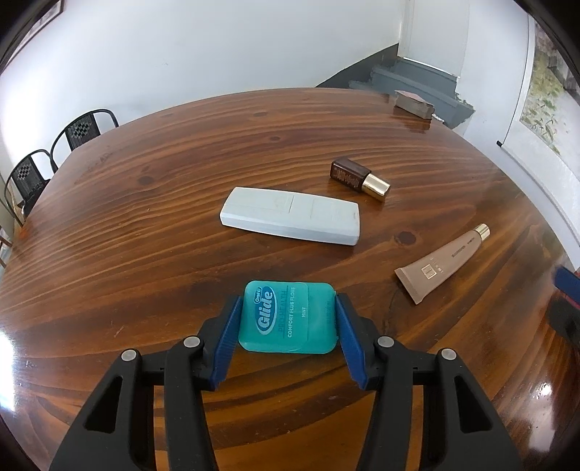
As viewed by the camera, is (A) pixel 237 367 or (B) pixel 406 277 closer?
(A) pixel 237 367

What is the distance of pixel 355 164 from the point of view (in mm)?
199

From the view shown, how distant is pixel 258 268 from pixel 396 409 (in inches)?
4.73

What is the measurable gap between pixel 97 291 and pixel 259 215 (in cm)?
15.0

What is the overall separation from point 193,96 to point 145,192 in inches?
60.46

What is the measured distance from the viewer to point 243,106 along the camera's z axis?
37.5cm

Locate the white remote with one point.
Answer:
[290,217]

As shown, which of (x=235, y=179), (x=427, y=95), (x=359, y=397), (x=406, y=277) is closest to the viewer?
(x=359, y=397)

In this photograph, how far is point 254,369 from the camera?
0.107m

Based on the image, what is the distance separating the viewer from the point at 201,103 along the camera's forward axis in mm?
416

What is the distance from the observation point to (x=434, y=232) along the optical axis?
172mm

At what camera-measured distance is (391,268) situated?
0.149 m

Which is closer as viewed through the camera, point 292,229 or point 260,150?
point 292,229

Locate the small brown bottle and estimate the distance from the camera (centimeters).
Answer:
(361, 179), 19.0 centimeters

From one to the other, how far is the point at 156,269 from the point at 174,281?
0.020 m

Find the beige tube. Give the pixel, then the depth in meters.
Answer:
(440, 263), 0.141 meters

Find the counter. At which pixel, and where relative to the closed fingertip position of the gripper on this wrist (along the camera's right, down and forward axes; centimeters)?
[145, 217], offset (-13.3, -5.8, 5.0)

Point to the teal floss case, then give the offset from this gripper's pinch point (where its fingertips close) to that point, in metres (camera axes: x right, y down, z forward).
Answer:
[288,319], offset (0.002, 0.004, -0.022)

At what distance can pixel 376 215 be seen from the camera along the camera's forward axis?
0.183 m

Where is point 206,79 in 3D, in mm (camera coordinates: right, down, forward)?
(-558, -1145, 1190)

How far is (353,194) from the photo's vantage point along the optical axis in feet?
0.657

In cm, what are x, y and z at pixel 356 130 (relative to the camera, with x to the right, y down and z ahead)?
(11.0, -17.5, 30.5)
